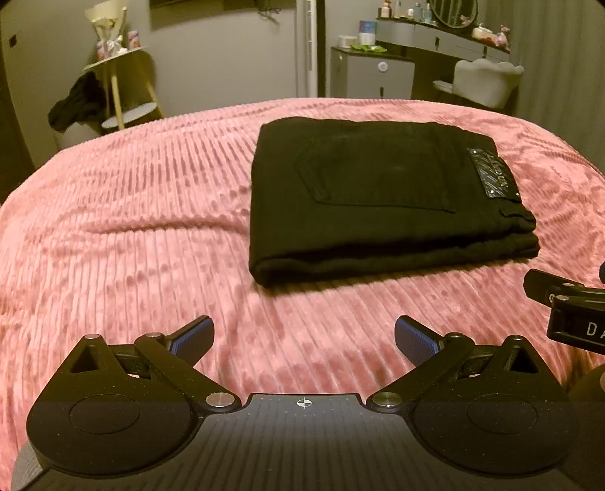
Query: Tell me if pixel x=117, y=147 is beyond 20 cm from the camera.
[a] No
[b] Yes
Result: [b] Yes
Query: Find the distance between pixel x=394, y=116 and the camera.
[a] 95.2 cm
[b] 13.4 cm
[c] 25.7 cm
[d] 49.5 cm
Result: [d] 49.5 cm
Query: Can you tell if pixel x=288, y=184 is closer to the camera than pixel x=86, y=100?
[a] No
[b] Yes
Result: [b] Yes
